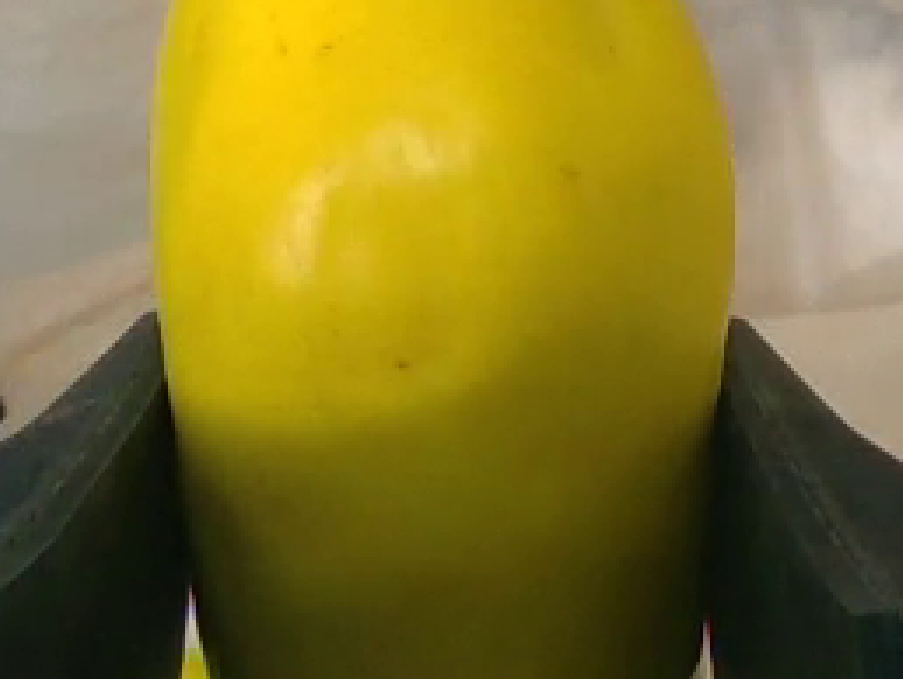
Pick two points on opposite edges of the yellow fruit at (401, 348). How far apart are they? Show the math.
Real size ≈ 4.8 cm
Endpoints: (162, 348), (722, 348)
Size in the image = 722 − 162 = 560 px
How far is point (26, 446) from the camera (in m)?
0.104
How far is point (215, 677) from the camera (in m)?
0.132
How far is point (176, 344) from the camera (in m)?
0.116
